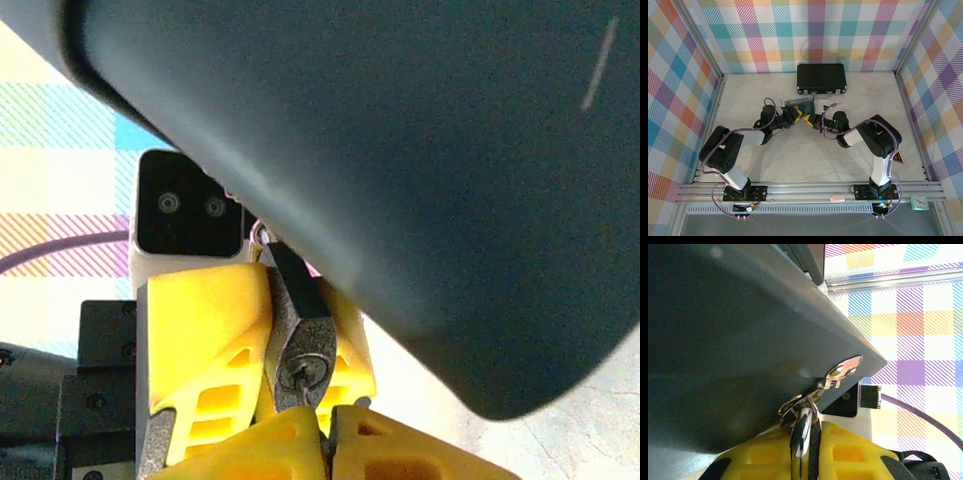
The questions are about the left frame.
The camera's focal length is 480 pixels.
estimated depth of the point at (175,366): 4.1 inches.
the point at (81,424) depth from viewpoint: 5.9 inches.
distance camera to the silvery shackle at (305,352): 4.1 inches.
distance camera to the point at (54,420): 7.9 inches.
